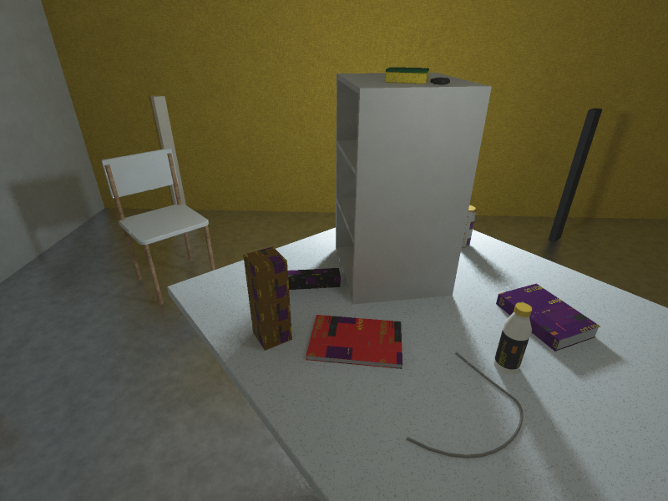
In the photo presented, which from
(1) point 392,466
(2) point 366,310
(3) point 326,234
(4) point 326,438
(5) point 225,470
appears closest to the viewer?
(1) point 392,466

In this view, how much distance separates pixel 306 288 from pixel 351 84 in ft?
1.754

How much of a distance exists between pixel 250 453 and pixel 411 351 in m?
1.094

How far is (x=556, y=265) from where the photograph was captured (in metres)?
1.201

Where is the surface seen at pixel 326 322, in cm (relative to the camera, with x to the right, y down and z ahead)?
(-1.7, 17.4, 94.3)

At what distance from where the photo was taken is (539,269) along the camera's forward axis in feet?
3.884

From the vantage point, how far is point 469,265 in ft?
3.947

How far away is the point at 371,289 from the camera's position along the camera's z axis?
1014mm

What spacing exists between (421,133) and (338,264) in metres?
0.504

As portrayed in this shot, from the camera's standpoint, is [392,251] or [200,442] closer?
[392,251]

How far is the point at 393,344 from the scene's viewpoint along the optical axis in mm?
879

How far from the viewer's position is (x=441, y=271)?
3.344 ft

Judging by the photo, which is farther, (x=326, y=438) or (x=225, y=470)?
(x=225, y=470)

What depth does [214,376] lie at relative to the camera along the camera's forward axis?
1.982 metres

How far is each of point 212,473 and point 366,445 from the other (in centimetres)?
115.8

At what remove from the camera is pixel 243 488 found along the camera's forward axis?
58.98 inches

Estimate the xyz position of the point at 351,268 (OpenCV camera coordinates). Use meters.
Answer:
(0.051, 0.053, 1.161)
